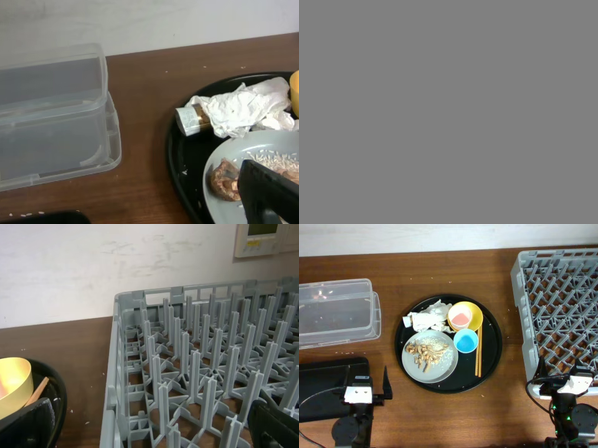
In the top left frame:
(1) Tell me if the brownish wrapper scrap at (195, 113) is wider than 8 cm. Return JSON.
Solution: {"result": false}
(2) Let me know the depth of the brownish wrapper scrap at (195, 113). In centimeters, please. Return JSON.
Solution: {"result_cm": 33.2}
